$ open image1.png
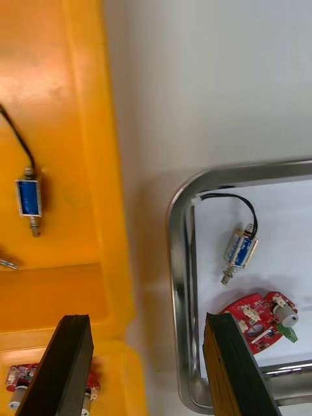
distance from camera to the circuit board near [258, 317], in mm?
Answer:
234mm or so.
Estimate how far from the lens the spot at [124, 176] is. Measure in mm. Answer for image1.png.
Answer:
About 203mm.
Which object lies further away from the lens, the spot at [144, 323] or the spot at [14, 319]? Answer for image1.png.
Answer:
I'd go with the spot at [144, 323].
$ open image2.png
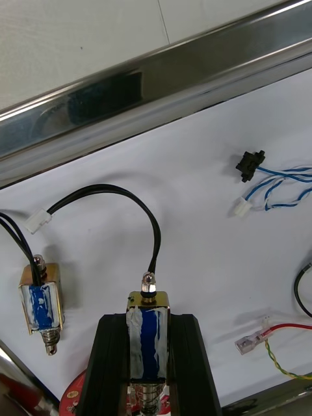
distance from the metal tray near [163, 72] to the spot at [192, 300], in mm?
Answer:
I'd say 120mm.
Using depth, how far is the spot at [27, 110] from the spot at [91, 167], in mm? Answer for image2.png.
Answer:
About 40mm, straight-line.
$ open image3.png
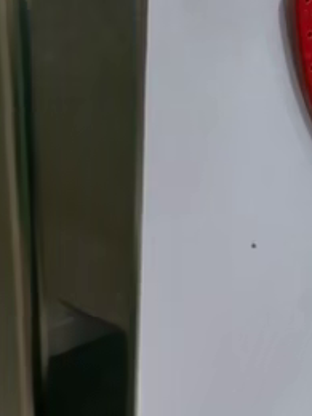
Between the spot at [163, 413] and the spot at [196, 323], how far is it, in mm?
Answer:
Roughly 19mm in a straight line.
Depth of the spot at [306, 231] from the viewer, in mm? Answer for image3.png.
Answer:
The spot at [306, 231] sits about 117mm away.
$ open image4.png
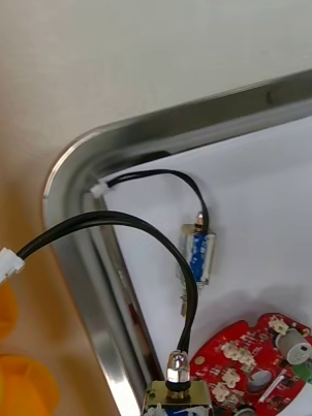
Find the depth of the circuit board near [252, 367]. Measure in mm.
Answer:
I'd estimate 237mm.
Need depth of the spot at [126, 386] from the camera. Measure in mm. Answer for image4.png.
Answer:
Approximately 210mm.
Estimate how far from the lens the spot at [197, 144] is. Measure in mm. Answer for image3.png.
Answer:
I'd estimate 104mm.
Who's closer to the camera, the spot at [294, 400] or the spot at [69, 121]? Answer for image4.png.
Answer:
The spot at [69, 121] is closer to the camera.
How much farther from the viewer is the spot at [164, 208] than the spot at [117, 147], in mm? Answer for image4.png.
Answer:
37mm.
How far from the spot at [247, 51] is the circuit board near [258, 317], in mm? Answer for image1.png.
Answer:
223mm
